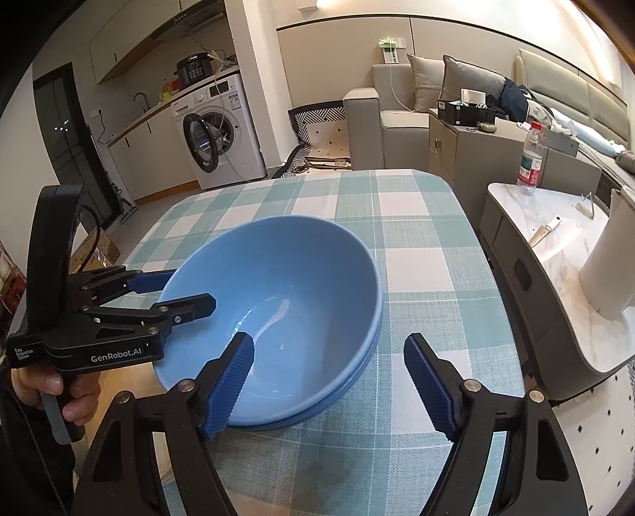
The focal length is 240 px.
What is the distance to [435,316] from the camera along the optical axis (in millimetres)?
230

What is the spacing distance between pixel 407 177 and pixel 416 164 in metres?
0.960

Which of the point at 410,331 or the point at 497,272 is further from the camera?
the point at 497,272

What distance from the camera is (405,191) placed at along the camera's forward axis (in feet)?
1.327

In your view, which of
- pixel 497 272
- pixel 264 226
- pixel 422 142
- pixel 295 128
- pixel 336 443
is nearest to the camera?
pixel 336 443

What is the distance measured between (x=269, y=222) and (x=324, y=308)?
3.50 inches

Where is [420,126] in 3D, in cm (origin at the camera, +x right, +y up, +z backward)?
(49.0, 78.8, -105.9)

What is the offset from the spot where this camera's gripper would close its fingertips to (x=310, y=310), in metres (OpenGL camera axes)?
(-0.018, 0.005, -0.080)

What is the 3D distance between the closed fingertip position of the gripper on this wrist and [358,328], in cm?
3.7

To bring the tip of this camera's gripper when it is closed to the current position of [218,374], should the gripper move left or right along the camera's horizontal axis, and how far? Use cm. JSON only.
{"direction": "left", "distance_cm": 4.1}

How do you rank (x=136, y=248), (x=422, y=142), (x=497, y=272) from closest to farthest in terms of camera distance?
1. (x=136, y=248)
2. (x=497, y=272)
3. (x=422, y=142)

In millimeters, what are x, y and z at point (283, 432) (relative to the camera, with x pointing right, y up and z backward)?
(-39, -136, -174)

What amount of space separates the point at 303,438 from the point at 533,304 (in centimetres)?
50.7

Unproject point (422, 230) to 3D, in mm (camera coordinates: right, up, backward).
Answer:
(133, 62, -326)

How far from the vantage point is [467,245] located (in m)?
0.291

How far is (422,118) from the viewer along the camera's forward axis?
1.183 metres

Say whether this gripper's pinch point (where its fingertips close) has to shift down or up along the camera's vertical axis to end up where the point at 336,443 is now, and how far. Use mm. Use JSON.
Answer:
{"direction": "down", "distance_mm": 102}

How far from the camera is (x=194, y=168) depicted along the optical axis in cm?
159.0

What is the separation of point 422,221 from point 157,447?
442 mm

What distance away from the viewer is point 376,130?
1121 millimetres

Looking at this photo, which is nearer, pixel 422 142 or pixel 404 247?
pixel 404 247

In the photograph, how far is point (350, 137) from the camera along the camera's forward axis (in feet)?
3.861

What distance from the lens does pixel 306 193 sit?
449mm

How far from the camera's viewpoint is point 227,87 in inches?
44.35

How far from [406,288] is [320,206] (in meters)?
0.219

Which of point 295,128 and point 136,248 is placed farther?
point 295,128

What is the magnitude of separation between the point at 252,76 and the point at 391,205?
58.37 inches
